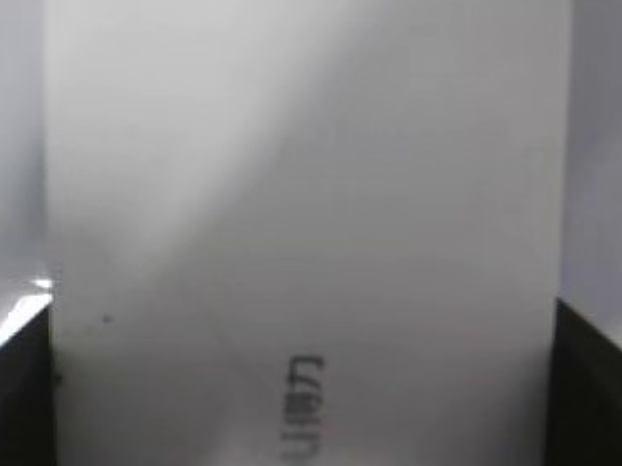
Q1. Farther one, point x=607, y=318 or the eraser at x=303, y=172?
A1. Point x=607, y=318.

